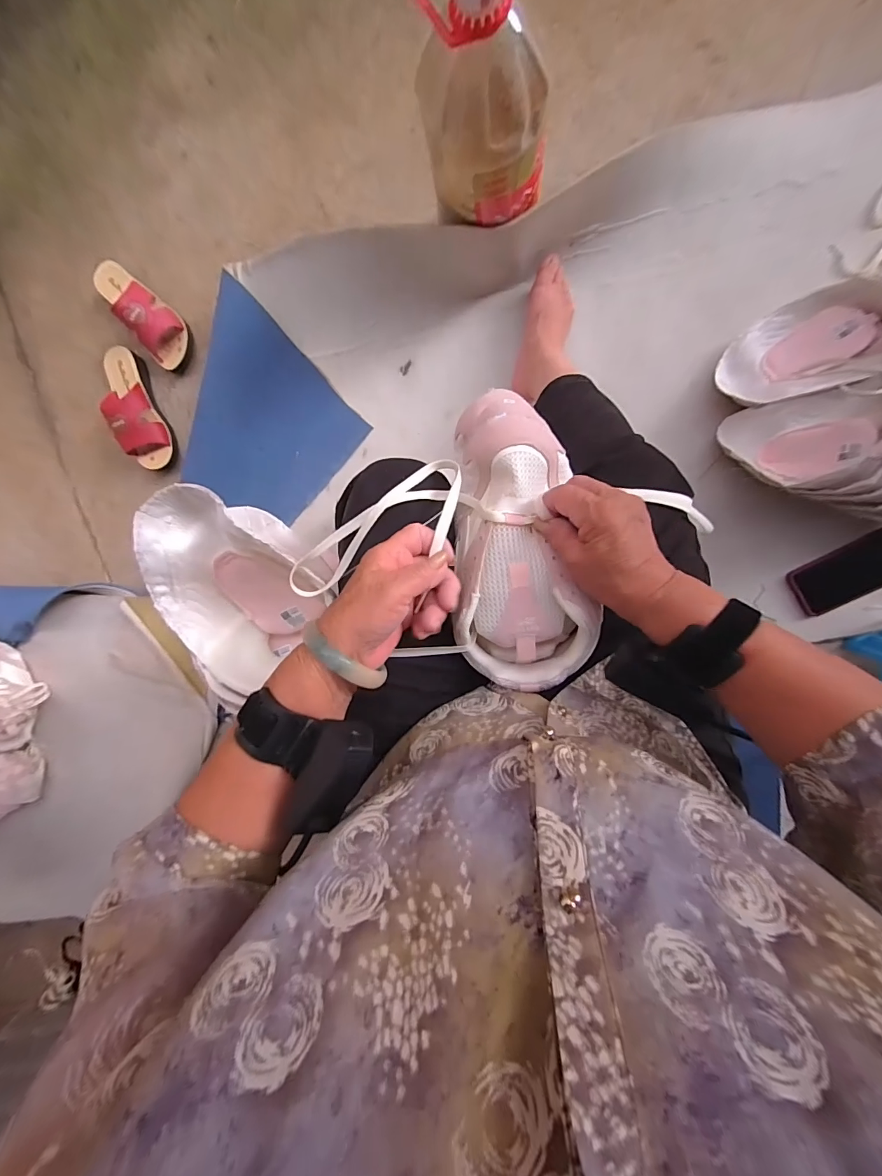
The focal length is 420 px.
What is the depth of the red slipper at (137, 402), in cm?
77.6
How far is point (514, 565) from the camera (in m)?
0.325
